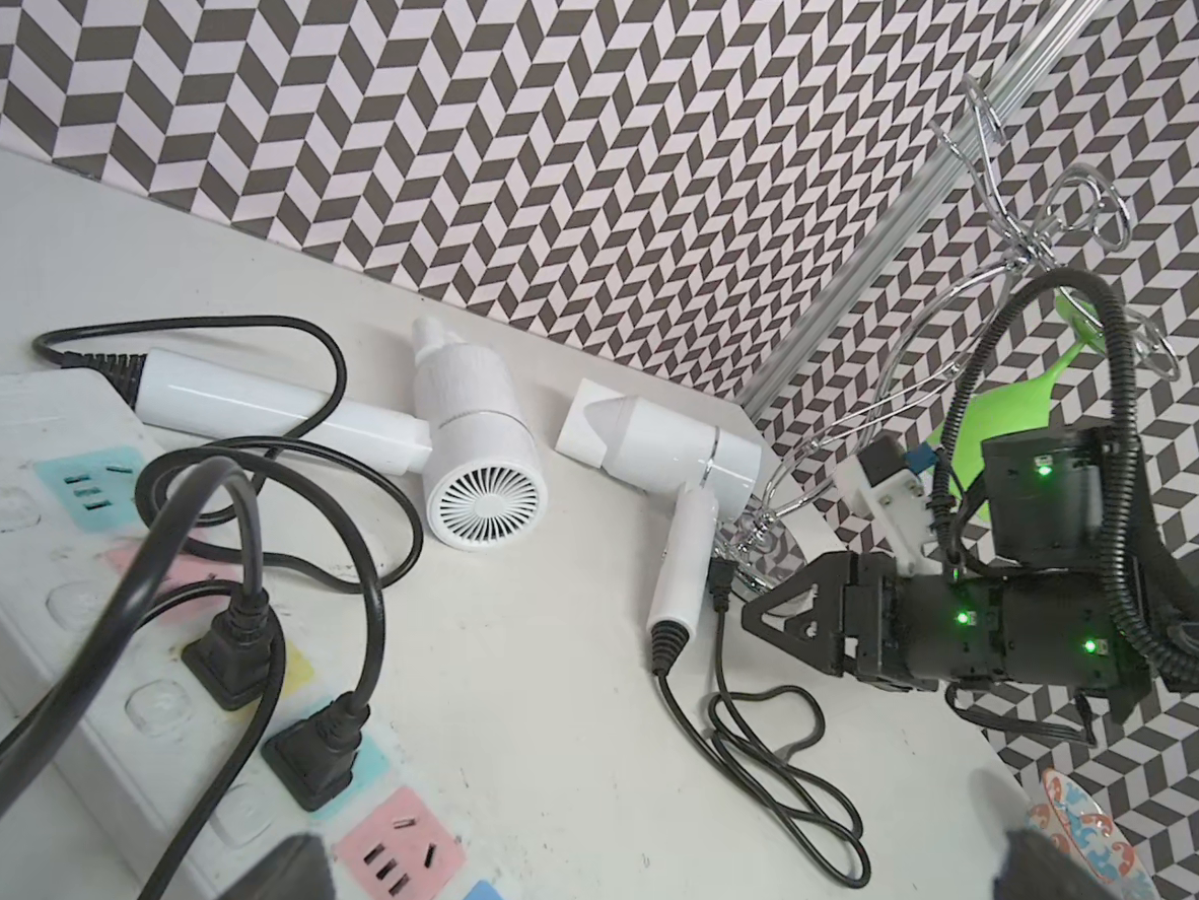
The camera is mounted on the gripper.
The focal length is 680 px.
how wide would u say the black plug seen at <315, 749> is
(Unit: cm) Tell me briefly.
3.5 cm or so.
